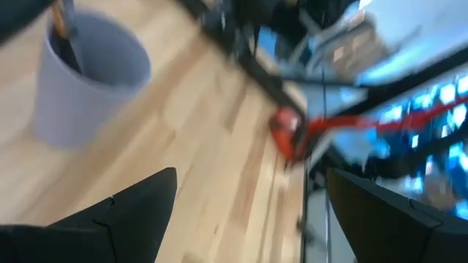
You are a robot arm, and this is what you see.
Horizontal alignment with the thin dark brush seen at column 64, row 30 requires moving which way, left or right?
I'm going with left.
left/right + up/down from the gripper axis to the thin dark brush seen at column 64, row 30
You'd move 134 millimeters to the left and 68 millimeters up.
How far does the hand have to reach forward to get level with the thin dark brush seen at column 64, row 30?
About 88 millimeters, forward only.
